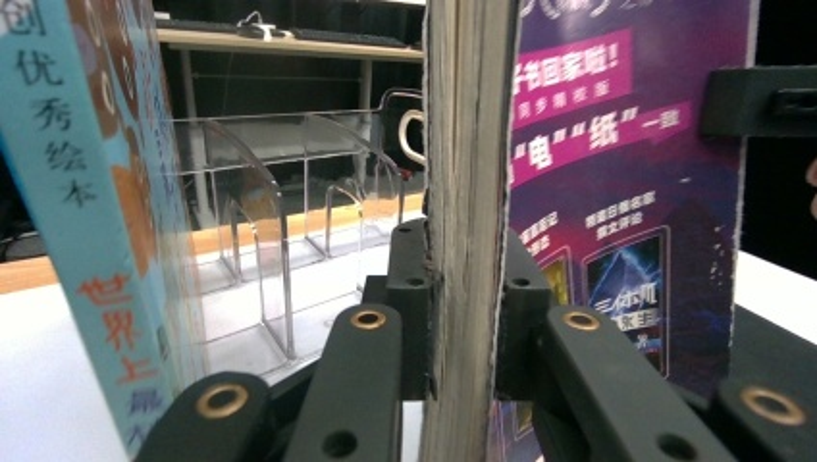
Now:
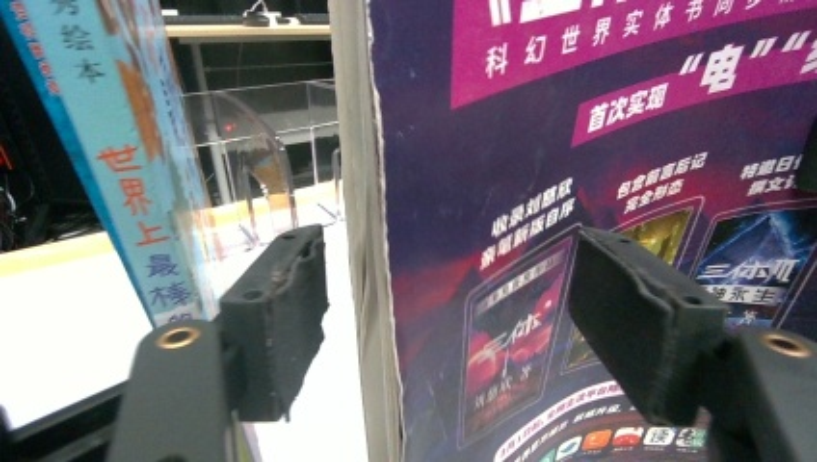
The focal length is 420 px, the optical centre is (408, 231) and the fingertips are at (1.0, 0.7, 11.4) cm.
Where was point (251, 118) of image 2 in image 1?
[245, 154]
